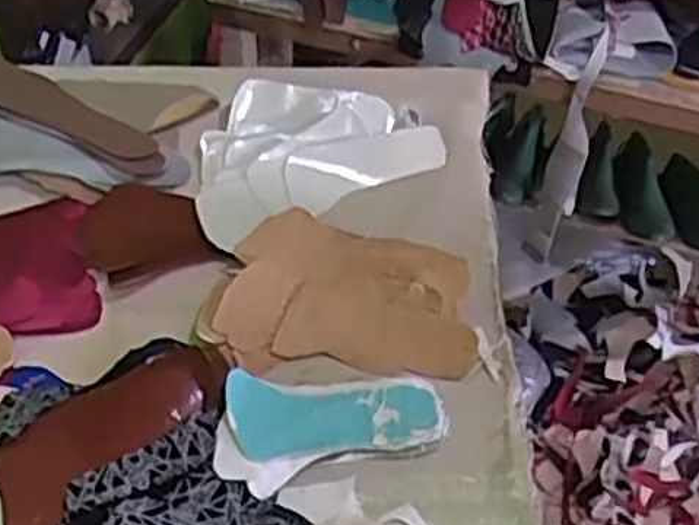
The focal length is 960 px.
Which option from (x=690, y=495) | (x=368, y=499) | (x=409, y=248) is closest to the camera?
(x=368, y=499)

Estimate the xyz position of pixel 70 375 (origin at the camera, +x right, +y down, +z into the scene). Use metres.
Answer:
(-0.230, 0.093, 0.792)

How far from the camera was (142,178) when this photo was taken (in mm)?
907

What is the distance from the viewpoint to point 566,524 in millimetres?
1528

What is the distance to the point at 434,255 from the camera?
0.832m

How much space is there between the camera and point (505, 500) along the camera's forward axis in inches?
29.01

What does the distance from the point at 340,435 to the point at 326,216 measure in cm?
23.8

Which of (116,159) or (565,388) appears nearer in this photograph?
(116,159)

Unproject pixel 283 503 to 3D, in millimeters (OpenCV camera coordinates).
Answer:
(-50, 183, 725)

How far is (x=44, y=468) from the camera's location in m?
0.696

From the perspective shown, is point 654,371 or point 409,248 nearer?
point 409,248

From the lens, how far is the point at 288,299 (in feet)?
2.683

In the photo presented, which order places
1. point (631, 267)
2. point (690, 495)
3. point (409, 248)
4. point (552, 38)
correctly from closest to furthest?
point (409, 248), point (552, 38), point (690, 495), point (631, 267)

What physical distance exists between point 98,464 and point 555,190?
2.919ft

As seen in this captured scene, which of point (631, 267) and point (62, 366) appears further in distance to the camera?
point (631, 267)

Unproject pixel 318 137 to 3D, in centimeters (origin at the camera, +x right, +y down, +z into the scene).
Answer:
(-2.9, -11.9, 91.5)

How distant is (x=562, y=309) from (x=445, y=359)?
105.0 centimetres

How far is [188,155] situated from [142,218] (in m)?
0.109

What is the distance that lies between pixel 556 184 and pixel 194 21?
90.3cm

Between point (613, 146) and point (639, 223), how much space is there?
14.8cm

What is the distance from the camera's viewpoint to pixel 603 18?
1.227 m

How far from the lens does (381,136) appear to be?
0.929 meters

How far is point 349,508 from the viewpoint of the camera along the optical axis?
721 millimetres
